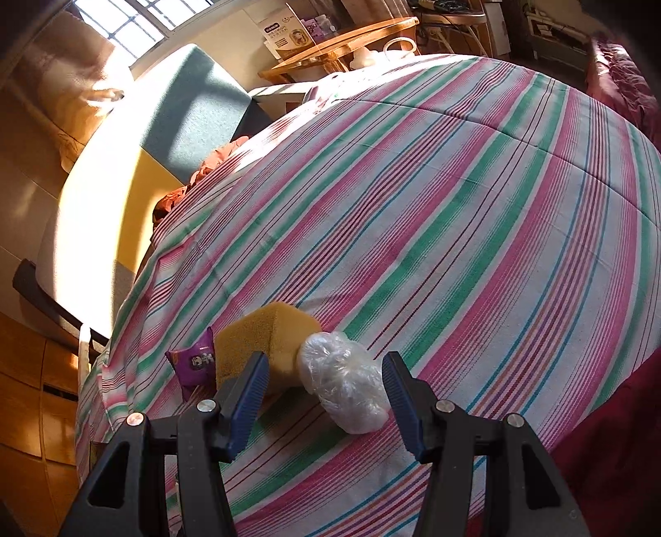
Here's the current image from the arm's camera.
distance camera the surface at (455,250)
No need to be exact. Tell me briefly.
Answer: Looks like 17 centimetres.
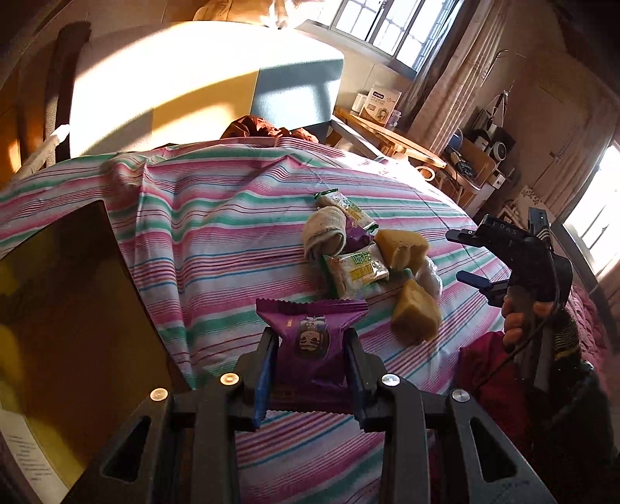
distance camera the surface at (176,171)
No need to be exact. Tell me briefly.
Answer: Looks like 33 centimetres.
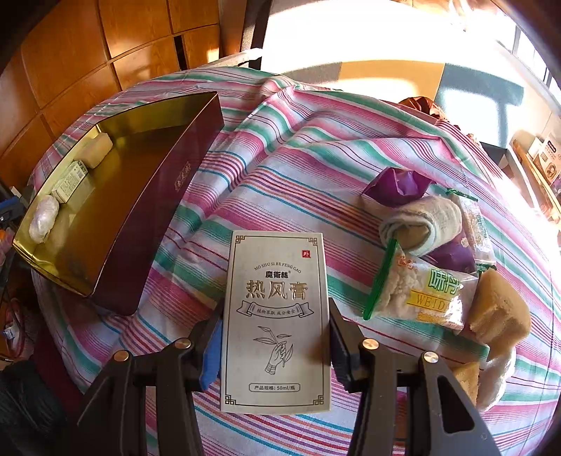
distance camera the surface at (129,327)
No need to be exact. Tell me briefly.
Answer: Looks like 13 centimetres.
